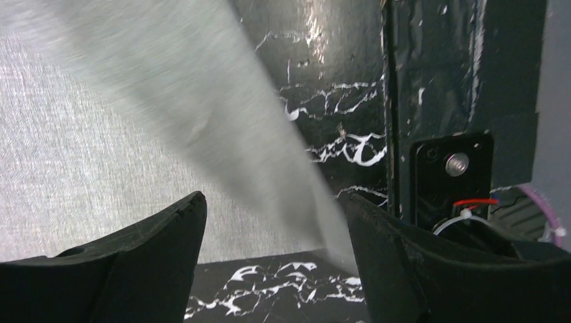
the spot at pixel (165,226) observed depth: 98 millimeters.
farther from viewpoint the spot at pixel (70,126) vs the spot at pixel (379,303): The spot at pixel (70,126).
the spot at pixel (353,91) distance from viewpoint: 224 millimeters.
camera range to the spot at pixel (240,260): 258 millimeters.
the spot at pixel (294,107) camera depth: 223 millimeters.
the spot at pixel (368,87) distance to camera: 225 millimeters.
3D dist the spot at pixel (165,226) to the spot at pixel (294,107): 150 millimeters.
